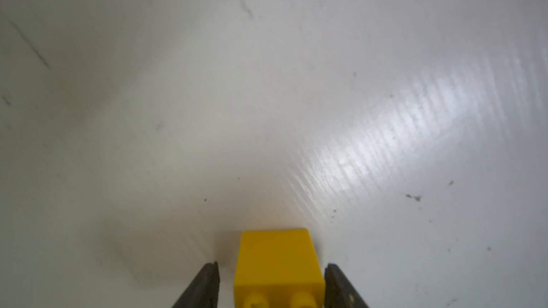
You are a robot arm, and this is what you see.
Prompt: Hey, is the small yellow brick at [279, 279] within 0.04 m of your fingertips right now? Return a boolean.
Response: True

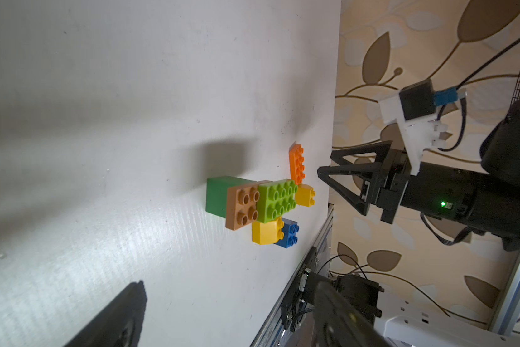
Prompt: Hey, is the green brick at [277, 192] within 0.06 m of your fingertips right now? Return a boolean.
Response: False

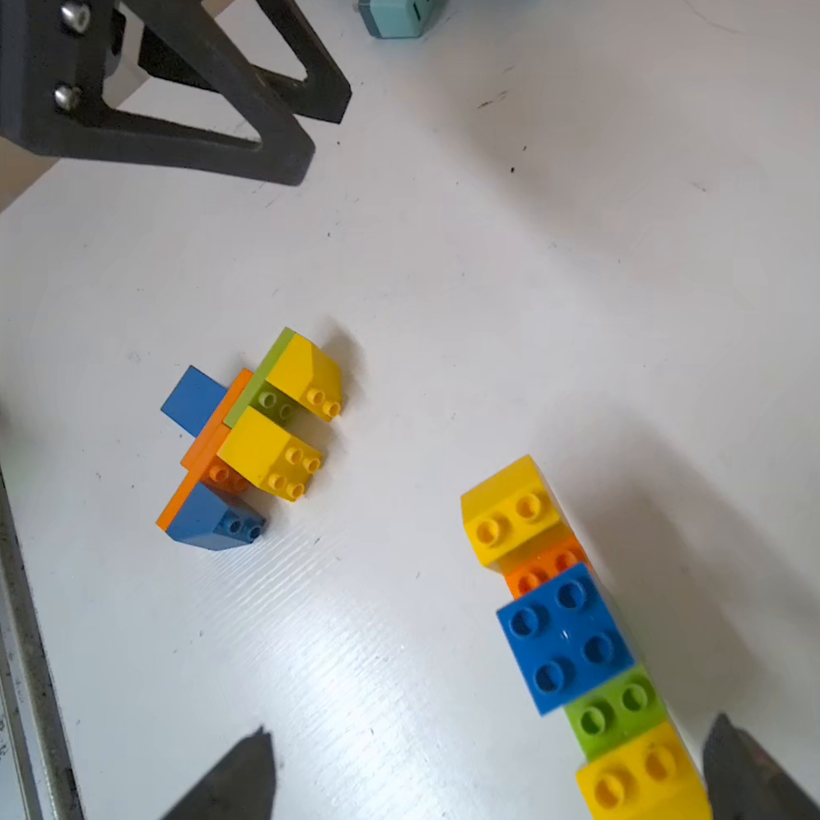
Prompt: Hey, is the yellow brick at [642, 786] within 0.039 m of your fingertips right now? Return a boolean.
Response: False

